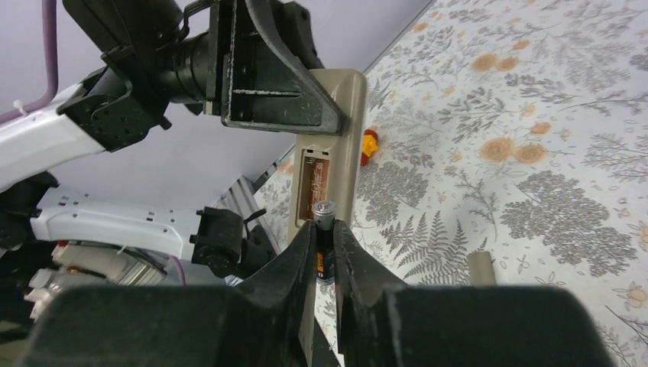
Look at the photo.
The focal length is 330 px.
Prompt: Say the depth of point <543, 254>. Say it as you would aloud.
Response: Thirty-four centimetres

Prompt: I'd like to know which is nearer the camera: point <216, 34> or point <322, 308>.
Response: Point <216, 34>

Prompt: From this vantage point, how far off is point <3, 206>? Say it as you would aloud.
Response: Thirty-nine centimetres

Prompt: Range to point <629, 20>? Say it as you would aloud.
Response: Forty-two centimetres

Prompt: In three-dimensional space, how far apart are point <458, 53> and point <629, 20>? Say it as you would aloud.
Response: Twenty-two centimetres

Prompt: depth from camera for point <260, 99>
Say it as you would aloud.
Response: Twenty-three centimetres

